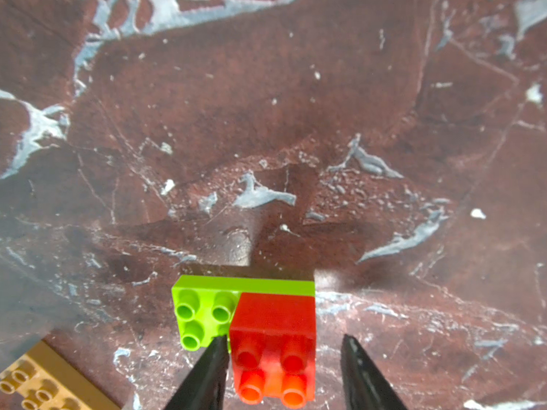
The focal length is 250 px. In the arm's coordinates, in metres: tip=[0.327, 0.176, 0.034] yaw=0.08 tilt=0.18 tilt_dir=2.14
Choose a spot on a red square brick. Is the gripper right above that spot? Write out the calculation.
Red square brick: pixel (274, 349)
Going straight down, the gripper lands at: (284, 348)
Gap right in the image ~ -0.004 m
Gap up in the image ~ 0.004 m
Image right, in the arm's axes = (cos(yaw), sin(yaw)) = (cos(0.08), sin(0.08)) = (0.997, 0.080)
Image up, in the arm's axes = (-sin(yaw), cos(yaw)) = (-0.080, 0.997)
Move = gap right * image right + gap up * image up = -0.004 * (0.997, 0.080) + 0.004 * (-0.080, 0.997) = (-0.004, 0.004) m
New position = tip + move = (0.327, 0.176) + (-0.004, 0.004) = (0.323, 0.180) m
Distance to move = sqrt((-0.004)**2 + 0.004**2) = 0.006 m
Lined up (within 0.02 m)? 0.006 < 0.02, so yes
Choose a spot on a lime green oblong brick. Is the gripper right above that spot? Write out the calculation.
Lime green oblong brick: pixel (204, 308)
Going straight down, the gripper lands at: (284, 348)
Gap right in the image ~ -0.036 m
Gap up in the image ~ 0.007 m
Image right, in the arm's axes = (cos(yaw), sin(yaw)) = (cos(0.08), sin(0.08)) = (0.997, 0.080)
Image up, in the arm's axes = (-sin(yaw), cos(yaw)) = (-0.080, 0.997)
Move = gap right * image right + gap up * image up = -0.036 * (0.997, 0.080) + 0.007 * (-0.080, 0.997) = (-0.036, 0.004) m
New position = tip + move = (0.327, 0.176) + (-0.036, 0.004) = (0.291, 0.180) m
Distance to move = sqrt((-0.036)**2 + 0.004**2) = 0.036 m
Lined up (within 0.02 m)? 0.036 >= 0.02, so no
